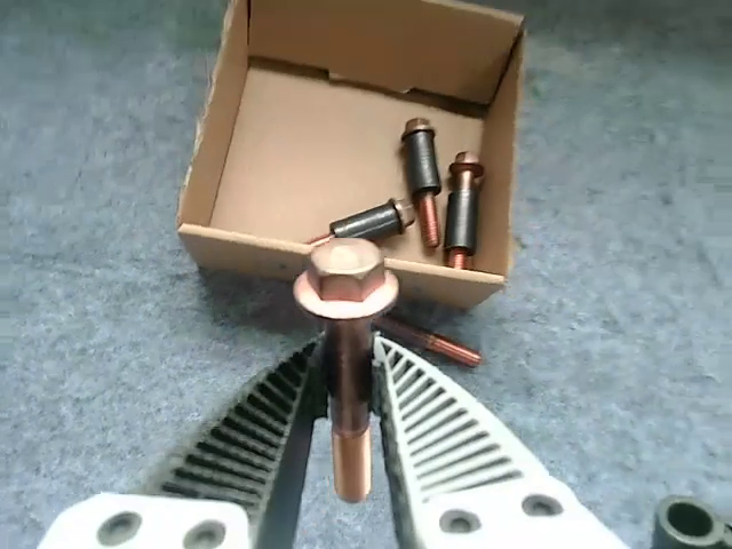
The 3D distance between point (x=605, y=129) and point (x=713, y=329) comes to 13.8 centimeters.
Point (x=364, y=88) sits 31.6 centimeters from the camera.
The distance from the camera to point (x=721, y=74) comes out to 36.0 centimeters.
In terms of distance to the camera, between point (x=692, y=434) and point (x=605, y=129) the larger belongs to point (x=605, y=129).
